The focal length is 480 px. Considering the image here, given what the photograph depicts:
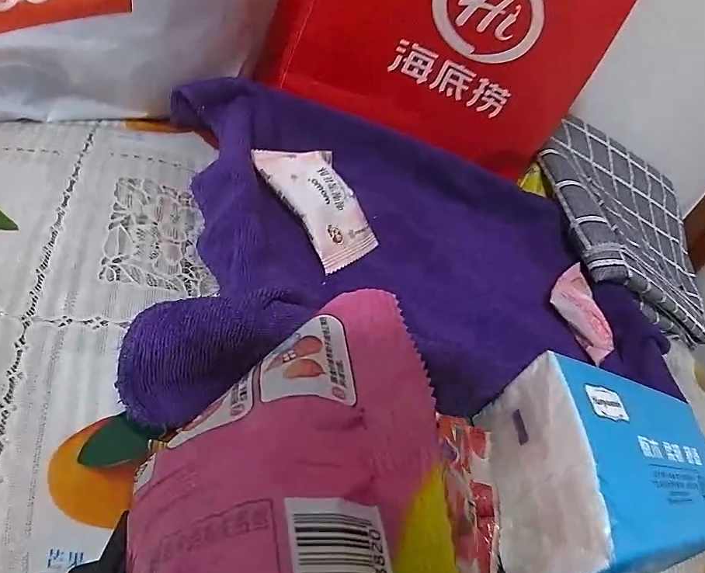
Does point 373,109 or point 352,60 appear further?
point 373,109

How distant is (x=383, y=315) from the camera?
0.376 feet

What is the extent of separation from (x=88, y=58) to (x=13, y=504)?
0.240 metres

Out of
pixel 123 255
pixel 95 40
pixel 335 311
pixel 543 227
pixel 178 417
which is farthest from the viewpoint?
pixel 543 227

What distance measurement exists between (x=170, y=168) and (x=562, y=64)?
0.302 m

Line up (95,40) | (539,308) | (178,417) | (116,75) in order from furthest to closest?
(539,308), (116,75), (95,40), (178,417)

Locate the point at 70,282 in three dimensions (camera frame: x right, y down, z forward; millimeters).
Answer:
(-111, -6, 168)

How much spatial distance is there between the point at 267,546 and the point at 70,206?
19.9 centimetres

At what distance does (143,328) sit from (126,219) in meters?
0.089

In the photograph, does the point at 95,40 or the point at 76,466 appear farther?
the point at 95,40

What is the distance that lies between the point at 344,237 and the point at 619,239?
0.280m

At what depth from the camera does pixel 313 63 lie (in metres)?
0.306

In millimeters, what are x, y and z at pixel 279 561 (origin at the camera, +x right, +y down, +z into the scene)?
(-9, 38, 59)

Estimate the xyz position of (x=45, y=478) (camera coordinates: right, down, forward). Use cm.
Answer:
(-9.0, 5.4, 11.1)

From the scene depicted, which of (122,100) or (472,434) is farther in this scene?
(122,100)

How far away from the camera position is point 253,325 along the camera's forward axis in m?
0.147

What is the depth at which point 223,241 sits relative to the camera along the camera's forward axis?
0.609ft

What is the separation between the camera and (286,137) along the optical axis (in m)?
0.307

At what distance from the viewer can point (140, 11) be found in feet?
0.708

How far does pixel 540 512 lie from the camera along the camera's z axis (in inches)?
6.28

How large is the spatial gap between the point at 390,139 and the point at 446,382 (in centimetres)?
21.1

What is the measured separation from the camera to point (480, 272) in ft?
1.032

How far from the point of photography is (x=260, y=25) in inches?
13.87
